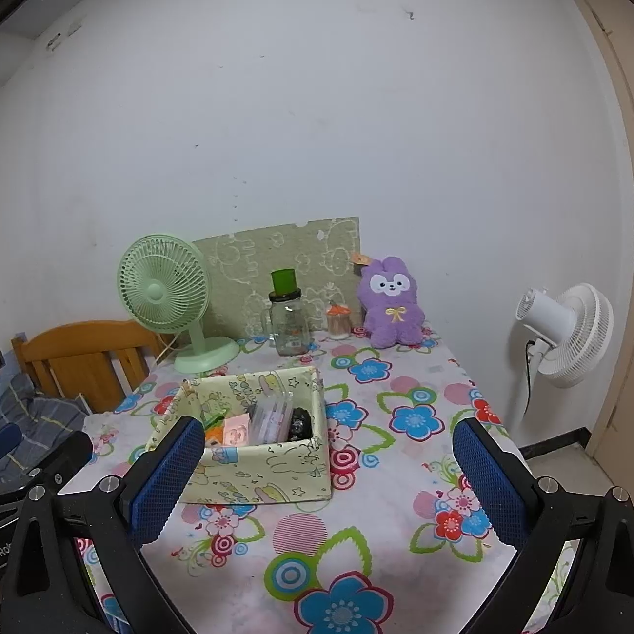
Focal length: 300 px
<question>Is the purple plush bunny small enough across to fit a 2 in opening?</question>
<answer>Nope</answer>
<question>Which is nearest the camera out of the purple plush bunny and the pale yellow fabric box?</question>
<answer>The pale yellow fabric box</answer>
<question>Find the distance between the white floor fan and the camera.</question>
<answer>About 22.9 in</answer>
